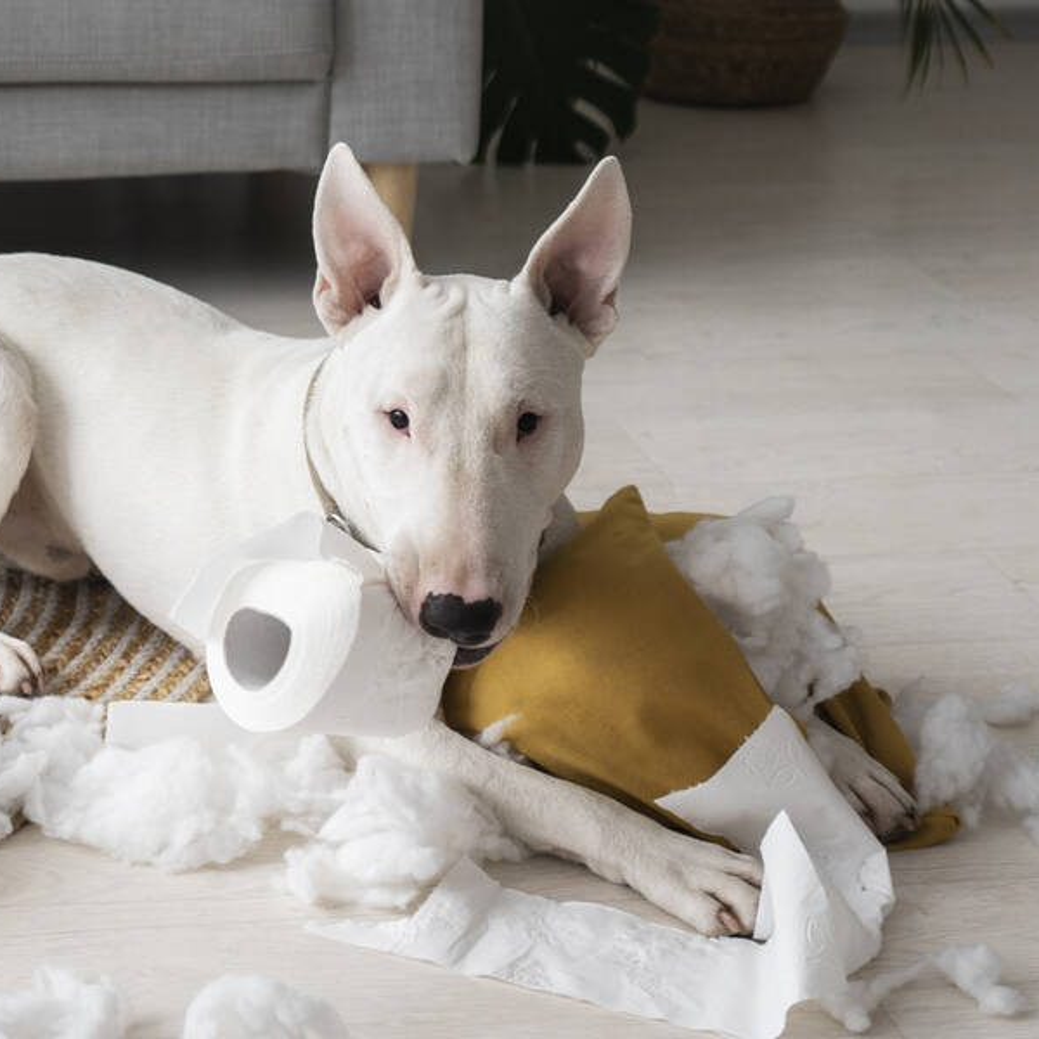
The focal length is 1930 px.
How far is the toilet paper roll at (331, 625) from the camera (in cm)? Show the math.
Edge pixels: (251, 538), (416, 731)
Actual size ≈ 19.3 cm
Apparent size = √((416 − 251)² + (731 − 538)²) = 254 px
Depth = focal length × actual size / apparent size = 1930 × 19.3 / 254 = 146.6 cm
